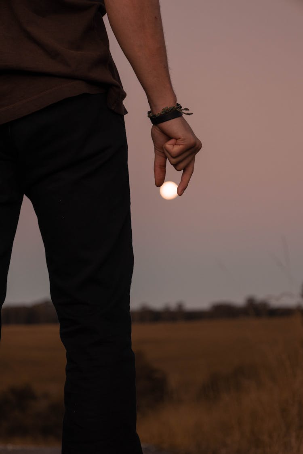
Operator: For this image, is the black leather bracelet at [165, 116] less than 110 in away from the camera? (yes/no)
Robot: Yes.
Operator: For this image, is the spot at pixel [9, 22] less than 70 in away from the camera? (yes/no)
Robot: Yes.
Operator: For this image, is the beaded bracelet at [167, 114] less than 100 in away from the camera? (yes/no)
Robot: Yes.
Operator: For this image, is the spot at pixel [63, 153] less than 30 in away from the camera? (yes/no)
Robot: No.
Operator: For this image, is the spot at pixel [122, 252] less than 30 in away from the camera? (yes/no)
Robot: No.
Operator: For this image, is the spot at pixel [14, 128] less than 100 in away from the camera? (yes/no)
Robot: Yes.
